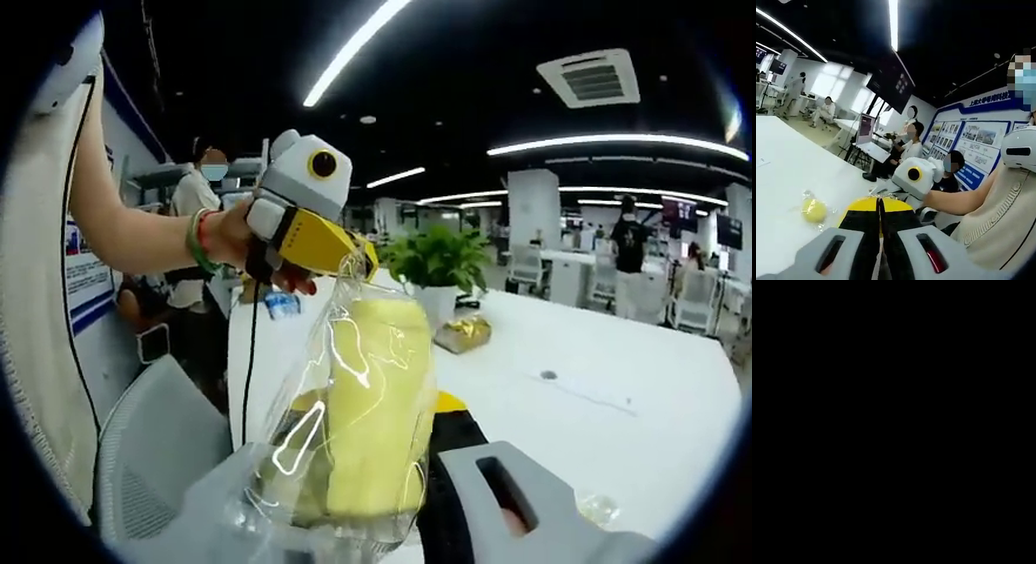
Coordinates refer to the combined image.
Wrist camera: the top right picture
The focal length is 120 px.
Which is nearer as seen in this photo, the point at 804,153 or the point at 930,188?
the point at 930,188

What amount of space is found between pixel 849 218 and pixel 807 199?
369 millimetres

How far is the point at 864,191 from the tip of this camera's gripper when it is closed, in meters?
0.53

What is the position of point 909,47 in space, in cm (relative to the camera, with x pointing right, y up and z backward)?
(38.8, 208.2, -222.2)

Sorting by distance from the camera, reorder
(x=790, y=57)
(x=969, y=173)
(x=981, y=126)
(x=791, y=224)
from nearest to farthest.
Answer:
(x=791, y=224)
(x=969, y=173)
(x=981, y=126)
(x=790, y=57)

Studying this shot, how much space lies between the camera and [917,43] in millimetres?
1992

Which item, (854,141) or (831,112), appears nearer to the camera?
(854,141)

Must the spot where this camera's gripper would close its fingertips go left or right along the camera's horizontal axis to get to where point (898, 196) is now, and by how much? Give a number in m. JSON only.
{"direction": "right", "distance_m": 0.026}

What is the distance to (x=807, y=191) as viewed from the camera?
1.158 ft

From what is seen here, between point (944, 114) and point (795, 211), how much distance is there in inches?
159.03

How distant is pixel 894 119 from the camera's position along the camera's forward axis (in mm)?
4612

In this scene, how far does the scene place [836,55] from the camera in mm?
3427

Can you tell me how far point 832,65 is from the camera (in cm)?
416.5

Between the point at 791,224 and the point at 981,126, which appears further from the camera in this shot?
the point at 981,126

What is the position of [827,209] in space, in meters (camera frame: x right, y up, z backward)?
(-0.236, -0.255, -0.344)

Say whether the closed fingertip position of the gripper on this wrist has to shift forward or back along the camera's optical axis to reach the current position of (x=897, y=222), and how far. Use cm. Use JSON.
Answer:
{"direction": "back", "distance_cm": 6.0}

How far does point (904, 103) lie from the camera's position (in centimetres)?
118.5

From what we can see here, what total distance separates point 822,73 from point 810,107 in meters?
1.76

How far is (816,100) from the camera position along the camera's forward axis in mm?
3783

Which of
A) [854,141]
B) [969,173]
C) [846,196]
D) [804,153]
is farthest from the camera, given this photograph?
[969,173]

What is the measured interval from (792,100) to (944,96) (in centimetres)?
472.6

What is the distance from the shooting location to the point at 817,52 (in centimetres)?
311.9

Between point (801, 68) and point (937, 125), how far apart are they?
6.52 m

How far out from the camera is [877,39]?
2.39m

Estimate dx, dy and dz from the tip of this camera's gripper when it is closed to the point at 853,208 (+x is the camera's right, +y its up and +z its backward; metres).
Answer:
(-0.012, -0.001, 0.043)

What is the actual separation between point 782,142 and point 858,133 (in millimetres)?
549

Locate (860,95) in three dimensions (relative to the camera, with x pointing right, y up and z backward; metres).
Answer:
(-1.342, 1.729, -4.467)
